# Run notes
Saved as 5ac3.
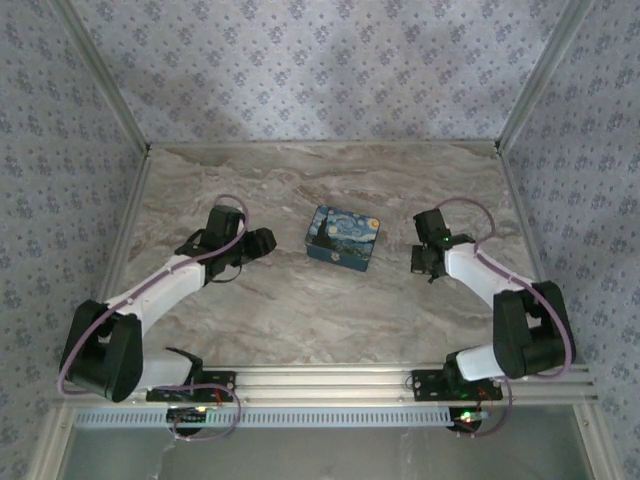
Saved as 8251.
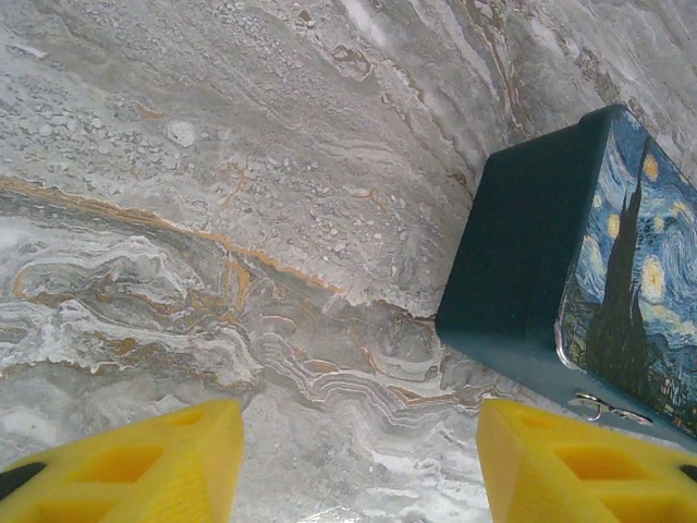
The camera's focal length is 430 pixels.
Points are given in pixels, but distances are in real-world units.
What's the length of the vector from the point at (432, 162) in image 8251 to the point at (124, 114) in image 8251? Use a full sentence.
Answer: The straight-line distance between the point at (432, 162) in image 8251 and the point at (124, 114) in image 8251 is 0.151 m.
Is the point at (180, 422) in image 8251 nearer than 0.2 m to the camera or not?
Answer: Yes
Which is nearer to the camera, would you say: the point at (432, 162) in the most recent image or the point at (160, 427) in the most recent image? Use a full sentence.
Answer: Of the point at (432, 162) in the most recent image and the point at (160, 427) in the most recent image, nearest the camera position is the point at (160, 427) in the most recent image.
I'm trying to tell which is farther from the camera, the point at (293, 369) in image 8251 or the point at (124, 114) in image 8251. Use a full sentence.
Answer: Between the point at (293, 369) in image 8251 and the point at (124, 114) in image 8251, the more distant from the lens is the point at (293, 369) in image 8251.
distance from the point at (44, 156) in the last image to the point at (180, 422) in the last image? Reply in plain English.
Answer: Straight-line distance, the point at (44, 156) in the last image to the point at (180, 422) in the last image: 0.120 m.
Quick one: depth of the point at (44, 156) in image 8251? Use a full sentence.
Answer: The distance between the lens and the point at (44, 156) in image 8251 is 0.146 m.
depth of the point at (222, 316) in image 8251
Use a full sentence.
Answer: The scene depth at the point at (222, 316) in image 8251 is 0.173 m.
